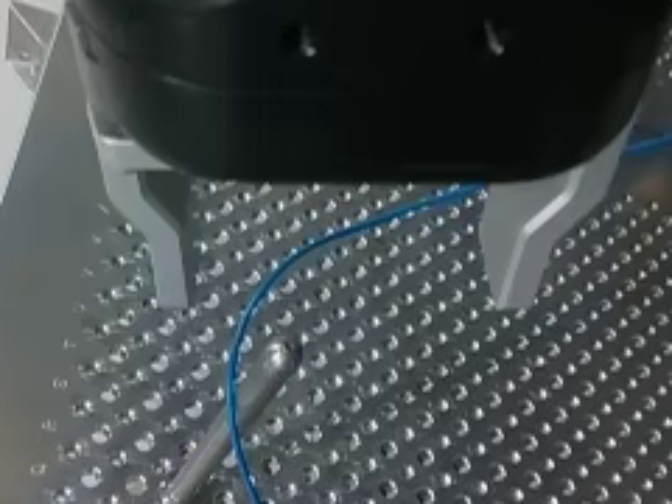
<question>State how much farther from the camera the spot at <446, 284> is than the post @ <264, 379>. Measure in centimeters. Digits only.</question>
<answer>24.0</answer>
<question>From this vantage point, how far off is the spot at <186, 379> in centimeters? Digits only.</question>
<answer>40.5</answer>
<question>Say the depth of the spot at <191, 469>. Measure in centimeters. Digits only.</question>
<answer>34.3</answer>
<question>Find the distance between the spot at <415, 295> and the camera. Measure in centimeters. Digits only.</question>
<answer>48.2</answer>
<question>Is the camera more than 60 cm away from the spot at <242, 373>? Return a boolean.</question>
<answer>False</answer>
